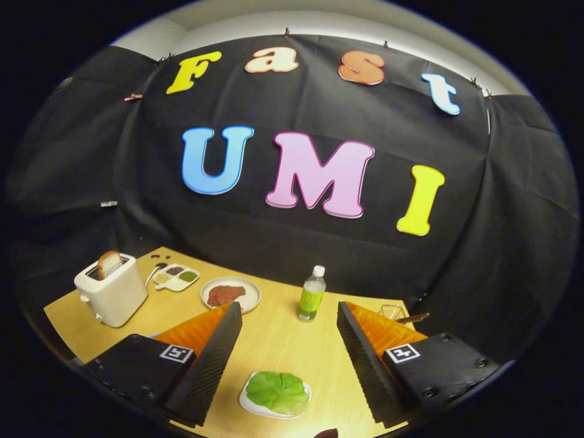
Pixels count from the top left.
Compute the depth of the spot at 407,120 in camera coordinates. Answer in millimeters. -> Looks like 444 mm.
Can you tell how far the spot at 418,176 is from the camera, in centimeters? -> Maybe 48.1 cm.
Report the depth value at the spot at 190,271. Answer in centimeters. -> Around 50.3 cm.
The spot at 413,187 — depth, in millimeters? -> About 494 mm from the camera.
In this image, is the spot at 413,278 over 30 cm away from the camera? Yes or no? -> yes
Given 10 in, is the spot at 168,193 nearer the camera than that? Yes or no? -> no
